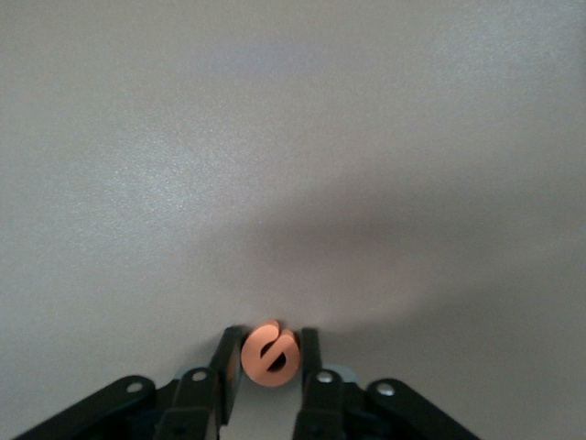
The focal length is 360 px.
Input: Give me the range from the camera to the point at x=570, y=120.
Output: around 151 mm
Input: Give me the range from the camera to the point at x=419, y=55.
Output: around 151 mm
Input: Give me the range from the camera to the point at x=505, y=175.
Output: around 153 mm
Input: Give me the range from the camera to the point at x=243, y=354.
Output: around 151 mm
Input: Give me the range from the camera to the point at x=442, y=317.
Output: around 156 mm
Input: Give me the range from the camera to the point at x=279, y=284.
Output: around 157 mm
